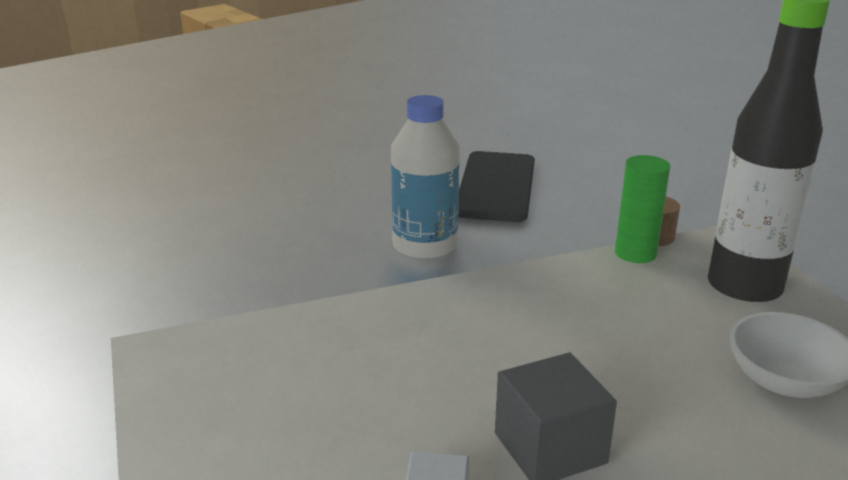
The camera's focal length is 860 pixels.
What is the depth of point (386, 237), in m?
0.771
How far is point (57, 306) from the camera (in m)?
0.673
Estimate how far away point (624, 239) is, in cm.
72.6
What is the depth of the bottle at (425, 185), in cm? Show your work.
True size ≈ 13.8 cm
Opposite edges: (425, 95), (425, 257)
Size in pixels = 257 - 95 = 162 px
Depth = focal length × true size / size in pixels = 860 × 13.8 / 162 = 73.3 cm
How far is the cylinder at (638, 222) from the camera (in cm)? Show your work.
True size ≈ 9.1 cm
Opposite edges: (633, 262), (649, 155)
Size in pixels = √((649 - 633)² + (262 - 155)²) = 108 px
Depth = focal length × true size / size in pixels = 860 × 9.1 / 108 = 72.5 cm
